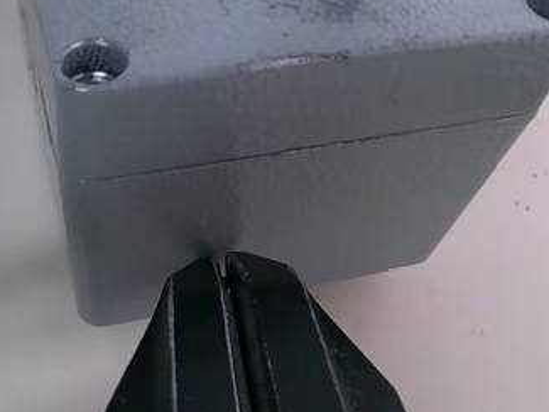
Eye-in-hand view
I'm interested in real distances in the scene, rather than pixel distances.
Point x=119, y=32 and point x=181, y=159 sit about 16 millimeters from each other.
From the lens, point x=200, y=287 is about 90 millimeters away.
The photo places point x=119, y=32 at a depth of 73 millimeters.
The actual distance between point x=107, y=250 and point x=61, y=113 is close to 25 millimeters.
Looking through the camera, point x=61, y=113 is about 70 millimeters away.
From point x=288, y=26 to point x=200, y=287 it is 36 millimeters.
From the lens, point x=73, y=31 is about 72 millimeters away.
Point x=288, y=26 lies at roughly 78 millimeters from the camera.
